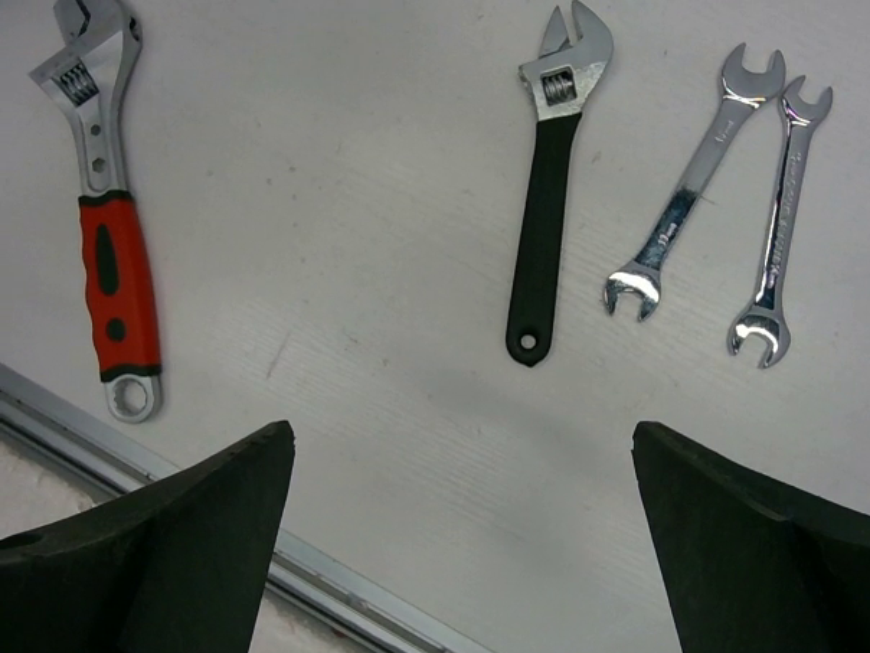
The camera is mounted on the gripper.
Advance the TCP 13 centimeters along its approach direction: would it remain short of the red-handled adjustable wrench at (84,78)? Yes.
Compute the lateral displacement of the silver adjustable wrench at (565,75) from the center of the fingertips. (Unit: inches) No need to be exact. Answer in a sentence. The left-right offset of the silver adjustable wrench at (565,75) with respect to the end effector is 2 inches right.
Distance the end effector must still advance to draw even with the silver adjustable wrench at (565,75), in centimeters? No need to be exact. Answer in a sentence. Moving straight along its axis, the tool tip reaches the level of the silver adjustable wrench at (565,75) after 22 centimeters.
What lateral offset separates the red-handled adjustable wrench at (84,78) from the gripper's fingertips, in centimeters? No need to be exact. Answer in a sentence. For the fingers to line up with the red-handled adjustable wrench at (84,78), the hand should shift 22 centimeters left.
